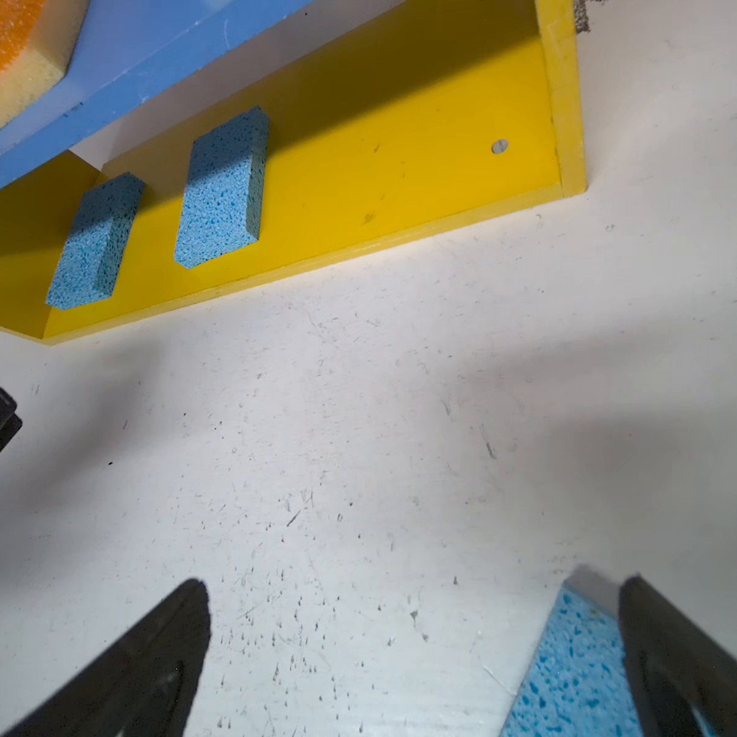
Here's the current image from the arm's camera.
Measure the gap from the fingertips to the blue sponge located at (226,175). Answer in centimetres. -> 33.7 centimetres.
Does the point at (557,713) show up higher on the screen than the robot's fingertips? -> No.
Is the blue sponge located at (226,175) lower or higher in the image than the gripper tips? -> Higher.
